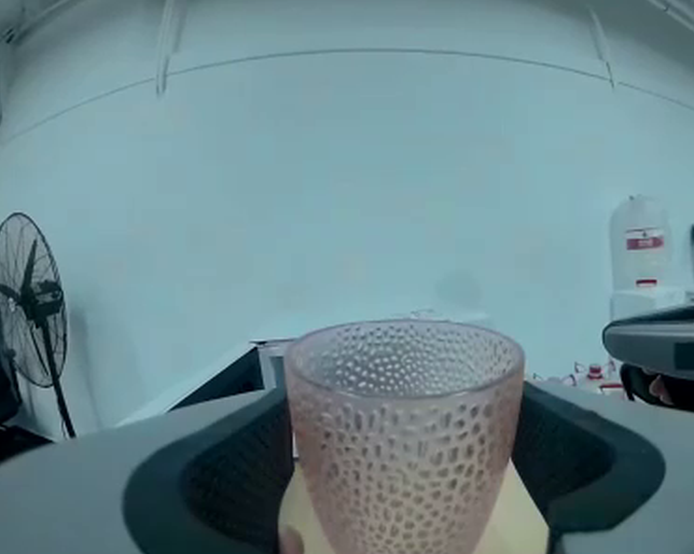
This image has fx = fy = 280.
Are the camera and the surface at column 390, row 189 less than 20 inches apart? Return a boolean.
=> false
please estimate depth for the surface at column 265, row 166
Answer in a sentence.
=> The surface at column 265, row 166 sits about 45.3 inches away.
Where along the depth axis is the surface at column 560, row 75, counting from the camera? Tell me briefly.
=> 42.1 inches, roughly.
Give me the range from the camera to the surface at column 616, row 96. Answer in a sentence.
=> It's about 41.7 inches away.
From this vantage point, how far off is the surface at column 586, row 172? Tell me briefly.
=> Looks like 43.6 inches.
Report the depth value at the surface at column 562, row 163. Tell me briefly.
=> Maybe 43.6 inches.
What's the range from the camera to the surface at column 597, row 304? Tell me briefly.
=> Looks like 45.4 inches.
